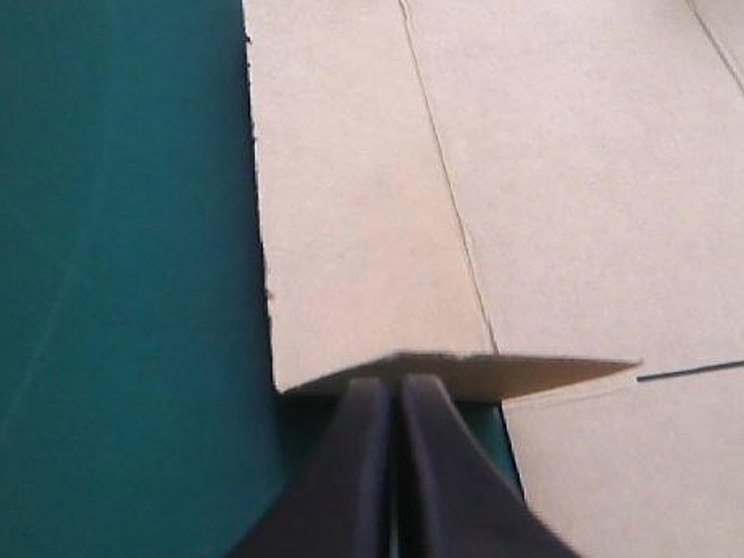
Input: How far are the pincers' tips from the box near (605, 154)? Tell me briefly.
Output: About 0.318 meters straight-line.
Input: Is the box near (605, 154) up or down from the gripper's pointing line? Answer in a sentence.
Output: The gripper should go down.
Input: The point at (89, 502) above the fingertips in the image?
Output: No.
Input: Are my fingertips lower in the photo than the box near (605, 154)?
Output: Yes.
